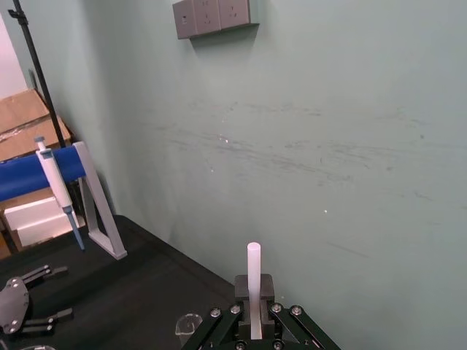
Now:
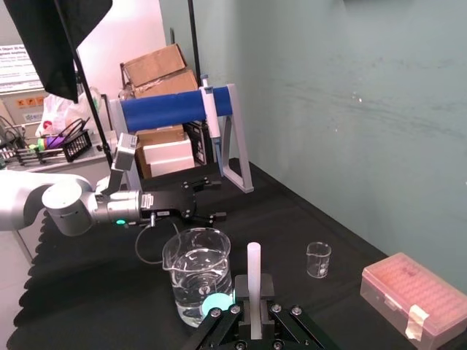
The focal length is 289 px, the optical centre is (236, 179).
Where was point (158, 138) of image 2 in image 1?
[25, 196]
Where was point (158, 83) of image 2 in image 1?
[16, 133]
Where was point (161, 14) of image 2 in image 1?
[16, 54]
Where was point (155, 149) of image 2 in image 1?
[20, 212]
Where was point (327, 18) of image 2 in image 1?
[183, 65]
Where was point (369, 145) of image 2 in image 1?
[243, 183]
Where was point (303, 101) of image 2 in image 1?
[177, 144]
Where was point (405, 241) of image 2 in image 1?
[291, 270]
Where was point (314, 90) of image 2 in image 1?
[185, 133]
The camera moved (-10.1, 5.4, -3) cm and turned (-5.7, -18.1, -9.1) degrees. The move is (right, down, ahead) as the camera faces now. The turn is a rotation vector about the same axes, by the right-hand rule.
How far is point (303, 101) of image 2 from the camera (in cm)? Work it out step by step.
In image 1: (177, 144)
Lens distortion: small
Without the rotation = (177, 144) rotated by (5.7, 18.1, 9.1) degrees = (277, 113)
Shift in x = 277 - 303 = -26 px
Pixels from centre = 277 - 236 = 41 px
Depth = (focal length * move right - pixels from centre * move ahead) / shift = (289 * (-10.1) - 41 * (-3)) / (-26) = (-2918.9 - (-123)) / (-26) = -2795.9 / (-26) = 107.5 cm
